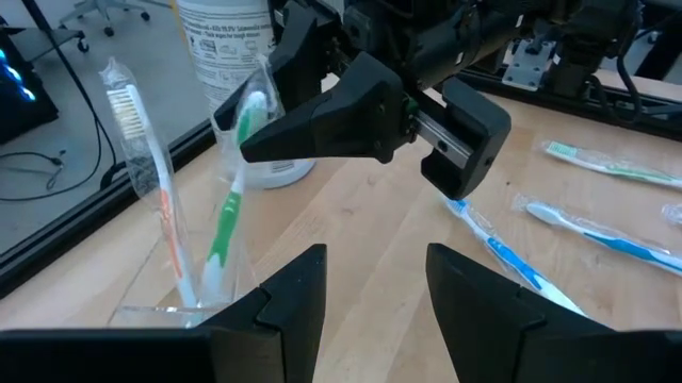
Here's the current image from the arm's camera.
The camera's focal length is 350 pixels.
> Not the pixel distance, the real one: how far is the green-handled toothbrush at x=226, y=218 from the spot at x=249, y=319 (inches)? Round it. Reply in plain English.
The distance separating the green-handled toothbrush at x=226, y=218 and the spot at x=249, y=319 is roughly 6 inches.
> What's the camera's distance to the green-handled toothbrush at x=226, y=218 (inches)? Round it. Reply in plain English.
The range from the camera to the green-handled toothbrush at x=226, y=218 is 9 inches.
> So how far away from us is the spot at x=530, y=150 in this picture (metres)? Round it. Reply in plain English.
The spot at x=530, y=150 has a depth from the camera of 0.42 metres.
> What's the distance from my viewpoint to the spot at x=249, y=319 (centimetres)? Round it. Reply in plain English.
The camera is separated from the spot at x=249, y=319 by 6 centimetres.
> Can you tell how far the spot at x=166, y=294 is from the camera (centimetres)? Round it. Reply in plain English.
From where the picture was taken, the spot at x=166, y=294 is about 29 centimetres away.
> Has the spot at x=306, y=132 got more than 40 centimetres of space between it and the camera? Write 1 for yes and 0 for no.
0
